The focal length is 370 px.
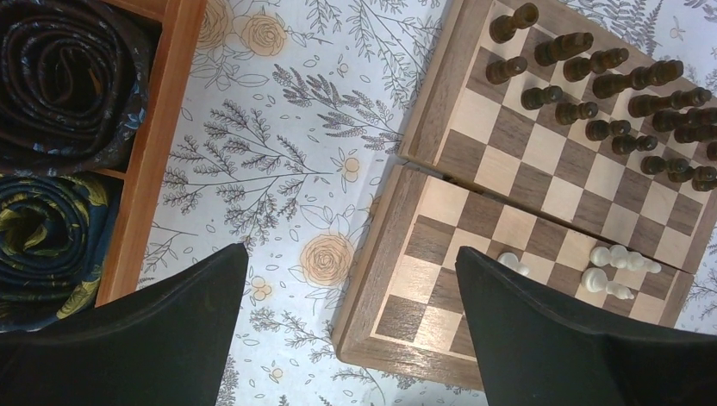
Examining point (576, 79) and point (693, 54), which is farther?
point (693, 54)

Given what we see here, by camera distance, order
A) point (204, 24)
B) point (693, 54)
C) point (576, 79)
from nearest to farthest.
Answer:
point (204, 24) < point (576, 79) < point (693, 54)

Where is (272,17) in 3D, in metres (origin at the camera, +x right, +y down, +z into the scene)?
(-0.057, -0.122, 0.245)

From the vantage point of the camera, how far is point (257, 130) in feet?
0.82

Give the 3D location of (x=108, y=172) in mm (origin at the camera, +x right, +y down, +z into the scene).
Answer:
(-130, -16, 190)

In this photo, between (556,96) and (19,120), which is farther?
(556,96)

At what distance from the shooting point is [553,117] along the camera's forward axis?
27.2 cm

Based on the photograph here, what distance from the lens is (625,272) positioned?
30.4 centimetres

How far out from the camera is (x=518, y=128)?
26.6 cm

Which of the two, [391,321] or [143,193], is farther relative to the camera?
[391,321]

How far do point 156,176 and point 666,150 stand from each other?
1.260 feet

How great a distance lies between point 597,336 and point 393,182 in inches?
7.82

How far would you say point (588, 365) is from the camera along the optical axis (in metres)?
0.07

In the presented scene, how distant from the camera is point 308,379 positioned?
0.918 ft

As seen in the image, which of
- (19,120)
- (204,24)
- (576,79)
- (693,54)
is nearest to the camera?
(19,120)

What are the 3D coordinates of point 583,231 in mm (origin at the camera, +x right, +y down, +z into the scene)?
(180, 23, 294)

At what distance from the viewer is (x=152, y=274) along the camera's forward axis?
24.6 cm

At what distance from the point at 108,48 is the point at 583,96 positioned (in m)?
0.31

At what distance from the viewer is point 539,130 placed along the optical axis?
10.63 inches

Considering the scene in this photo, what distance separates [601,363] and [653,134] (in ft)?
1.04

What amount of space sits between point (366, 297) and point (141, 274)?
152mm

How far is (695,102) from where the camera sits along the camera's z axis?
0.829ft
